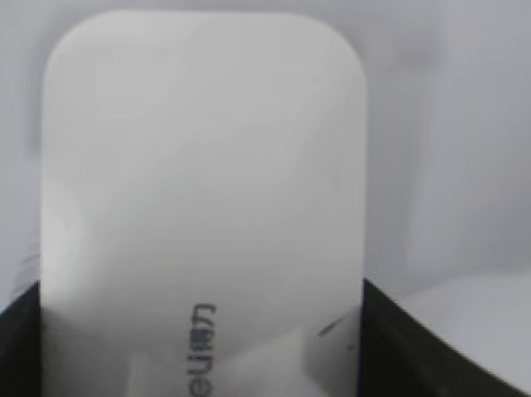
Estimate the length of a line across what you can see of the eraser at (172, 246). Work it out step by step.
Real size: about 6.0 cm
Edges: (41, 245), (362, 249)
Size in pixels = sqrt((362 - 41)^2 + (249 - 245)^2) = 321 px
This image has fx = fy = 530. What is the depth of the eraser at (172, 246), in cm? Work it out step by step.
Distance = focal length * real size / size in pixels = 530 * 6.0 / 321 = 9.9 cm
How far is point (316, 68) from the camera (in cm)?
10.1
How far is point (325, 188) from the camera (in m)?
0.100
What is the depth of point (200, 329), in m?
0.100
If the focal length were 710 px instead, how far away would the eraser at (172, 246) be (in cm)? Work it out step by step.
Distance = focal length * real size / size in pixels = 710 * 6.0 / 321 = 13.3 cm
